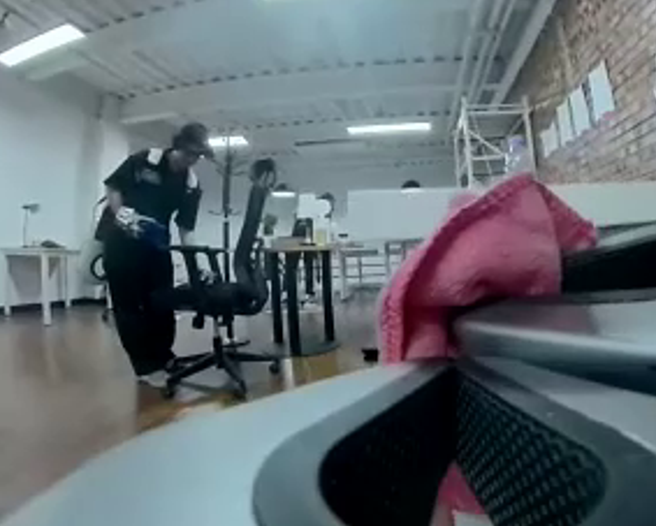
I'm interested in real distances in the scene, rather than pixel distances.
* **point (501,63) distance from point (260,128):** 127.3 in
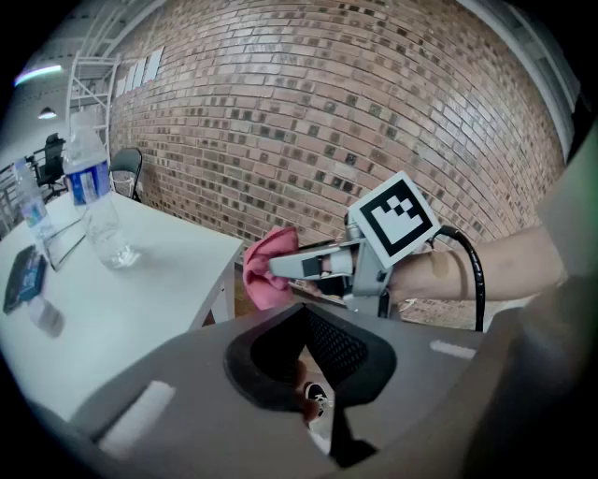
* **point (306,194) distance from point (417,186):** 23.2 in
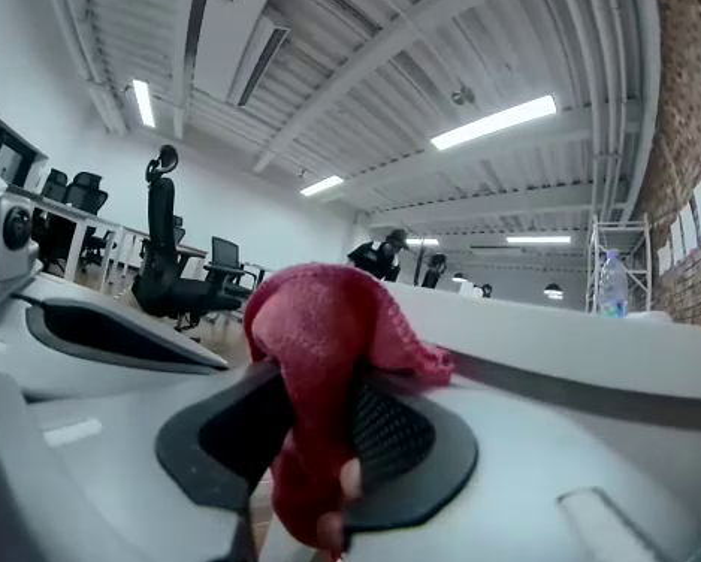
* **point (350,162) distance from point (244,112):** 79.6 in
